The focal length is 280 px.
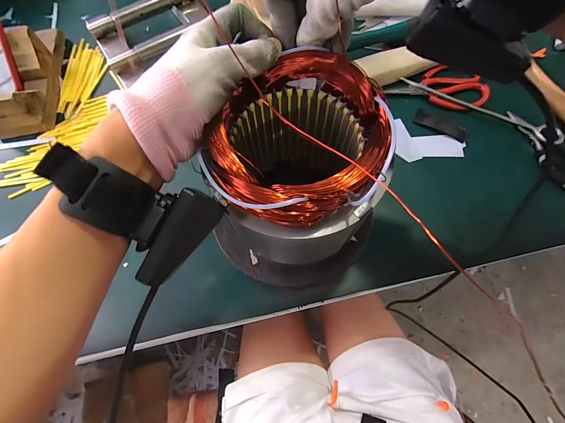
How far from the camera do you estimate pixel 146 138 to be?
0.166 m

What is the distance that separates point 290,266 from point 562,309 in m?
1.220

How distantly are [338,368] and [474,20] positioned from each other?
491mm

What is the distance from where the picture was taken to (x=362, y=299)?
504 millimetres

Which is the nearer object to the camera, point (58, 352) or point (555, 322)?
point (58, 352)

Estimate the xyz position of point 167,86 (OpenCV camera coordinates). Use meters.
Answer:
(-0.068, -0.074, 0.168)

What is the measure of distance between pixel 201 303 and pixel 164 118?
23.5 cm

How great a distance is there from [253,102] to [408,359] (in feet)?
1.443

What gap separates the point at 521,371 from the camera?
91.5 centimetres

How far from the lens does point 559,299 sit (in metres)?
1.009

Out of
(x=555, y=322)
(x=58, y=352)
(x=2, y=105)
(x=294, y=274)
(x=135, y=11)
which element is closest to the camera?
(x=58, y=352)

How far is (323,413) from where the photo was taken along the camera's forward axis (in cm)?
40.0

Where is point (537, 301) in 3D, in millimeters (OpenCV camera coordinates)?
(896, 316, 998)

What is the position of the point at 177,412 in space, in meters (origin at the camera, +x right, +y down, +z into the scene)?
(-0.181, 0.345, 0.488)

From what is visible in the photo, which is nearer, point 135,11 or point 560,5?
point 560,5

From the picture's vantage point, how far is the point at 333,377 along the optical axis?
1.573 ft

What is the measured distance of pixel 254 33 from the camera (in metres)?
0.214

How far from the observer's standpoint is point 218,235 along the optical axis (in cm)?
34.3

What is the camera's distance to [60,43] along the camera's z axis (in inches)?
18.78

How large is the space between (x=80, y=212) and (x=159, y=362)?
965 millimetres

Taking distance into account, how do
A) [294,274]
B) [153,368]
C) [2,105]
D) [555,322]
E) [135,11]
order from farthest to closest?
[555,322], [153,368], [135,11], [2,105], [294,274]

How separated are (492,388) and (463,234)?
35.97 inches

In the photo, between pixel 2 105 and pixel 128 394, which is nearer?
pixel 2 105
